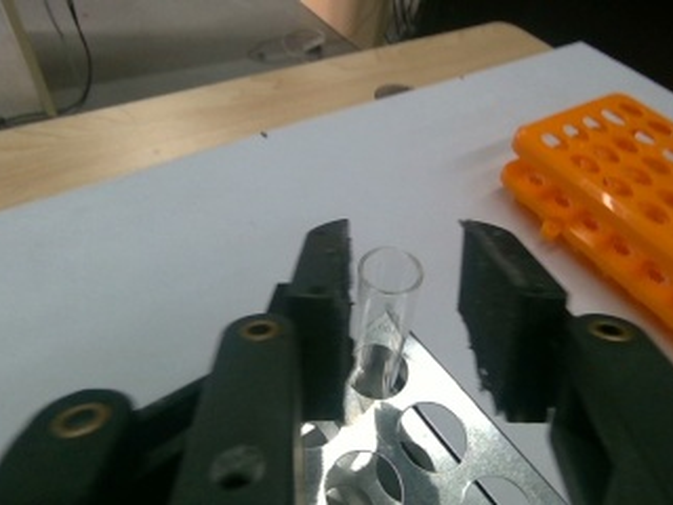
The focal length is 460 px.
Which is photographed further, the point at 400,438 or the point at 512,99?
the point at 512,99

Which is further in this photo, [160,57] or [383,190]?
[160,57]

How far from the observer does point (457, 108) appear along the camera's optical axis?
1.212 ft

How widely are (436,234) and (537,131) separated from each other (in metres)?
0.09

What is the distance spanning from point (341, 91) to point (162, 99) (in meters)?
0.15

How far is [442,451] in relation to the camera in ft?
0.38

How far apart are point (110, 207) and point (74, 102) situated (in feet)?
4.65

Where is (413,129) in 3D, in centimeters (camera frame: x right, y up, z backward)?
(5.8, 9.3, -34.3)

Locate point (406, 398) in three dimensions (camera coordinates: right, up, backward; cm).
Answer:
(2.0, -4.0, -12.5)

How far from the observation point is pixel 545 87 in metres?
0.41

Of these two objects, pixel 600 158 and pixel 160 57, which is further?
pixel 160 57

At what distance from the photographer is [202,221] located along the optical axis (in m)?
0.26

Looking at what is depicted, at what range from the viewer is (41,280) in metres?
0.22

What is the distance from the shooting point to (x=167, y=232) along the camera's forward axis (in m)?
0.25

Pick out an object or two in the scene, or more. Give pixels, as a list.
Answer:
- clear glass tube (383, 316)

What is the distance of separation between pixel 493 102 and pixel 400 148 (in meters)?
0.12

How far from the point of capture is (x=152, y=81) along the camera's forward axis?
1.54 m

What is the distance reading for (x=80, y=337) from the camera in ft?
0.68
